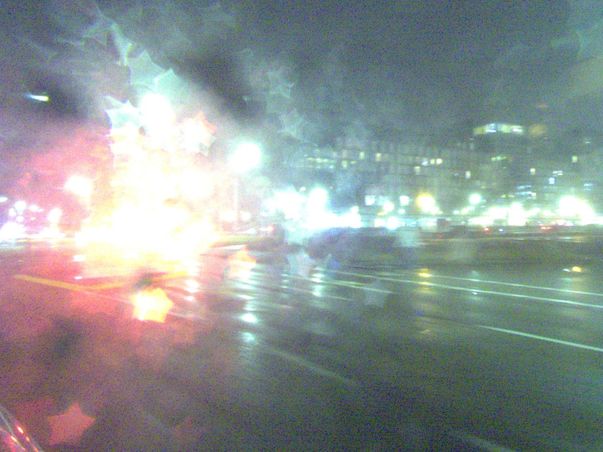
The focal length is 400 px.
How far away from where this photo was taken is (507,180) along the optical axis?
64.1m

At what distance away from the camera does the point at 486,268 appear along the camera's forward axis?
654 inches

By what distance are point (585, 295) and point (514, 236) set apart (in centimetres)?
4655

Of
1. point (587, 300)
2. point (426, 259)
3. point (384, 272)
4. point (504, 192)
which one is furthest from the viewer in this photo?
point (504, 192)

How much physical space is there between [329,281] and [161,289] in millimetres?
4880

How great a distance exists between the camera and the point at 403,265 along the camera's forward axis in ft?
51.7

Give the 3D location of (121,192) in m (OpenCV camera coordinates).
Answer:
(-7.23, -1.30, 16.61)

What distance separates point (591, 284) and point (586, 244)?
16344 mm

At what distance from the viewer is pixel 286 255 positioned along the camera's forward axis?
64.5 ft

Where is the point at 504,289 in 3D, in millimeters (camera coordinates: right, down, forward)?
(4942, 1497, 9553)

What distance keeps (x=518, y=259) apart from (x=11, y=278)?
1820 centimetres

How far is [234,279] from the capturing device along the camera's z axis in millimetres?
11502

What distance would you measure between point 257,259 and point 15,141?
369 inches

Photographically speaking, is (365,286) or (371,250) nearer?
(365,286)

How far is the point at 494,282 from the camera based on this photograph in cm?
1084

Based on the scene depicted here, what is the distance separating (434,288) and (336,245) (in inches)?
326

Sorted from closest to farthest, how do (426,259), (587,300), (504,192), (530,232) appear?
(587,300) < (426,259) < (530,232) < (504,192)

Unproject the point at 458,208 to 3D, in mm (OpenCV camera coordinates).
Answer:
(24668, -2640, 62015)

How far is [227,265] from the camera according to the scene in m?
15.7

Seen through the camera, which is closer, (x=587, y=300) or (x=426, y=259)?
(x=587, y=300)

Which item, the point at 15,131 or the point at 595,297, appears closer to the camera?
the point at 595,297

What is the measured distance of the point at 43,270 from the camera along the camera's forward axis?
484 inches

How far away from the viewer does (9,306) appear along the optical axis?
304 inches
